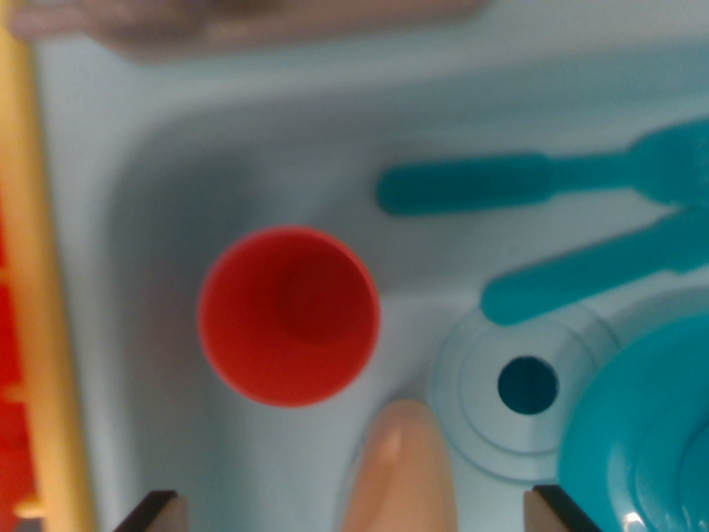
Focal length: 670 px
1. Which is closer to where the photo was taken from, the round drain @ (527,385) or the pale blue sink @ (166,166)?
In the comparison between the round drain @ (527,385) and the pale blue sink @ (166,166), the closer to the camera is the pale blue sink.
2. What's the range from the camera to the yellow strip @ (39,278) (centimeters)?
The camera sees the yellow strip @ (39,278) at a depth of 14.0 cm.
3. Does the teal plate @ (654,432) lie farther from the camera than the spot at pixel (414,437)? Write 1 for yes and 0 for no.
1
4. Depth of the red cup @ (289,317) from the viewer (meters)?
From the lens, the red cup @ (289,317) is about 0.203 m away.
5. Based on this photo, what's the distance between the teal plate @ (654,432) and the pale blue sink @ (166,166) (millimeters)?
Measured point to point, the teal plate @ (654,432) and the pale blue sink @ (166,166) are 151 mm apart.
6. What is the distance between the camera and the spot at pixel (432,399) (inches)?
The camera is separated from the spot at pixel (432,399) by 8.1 in.
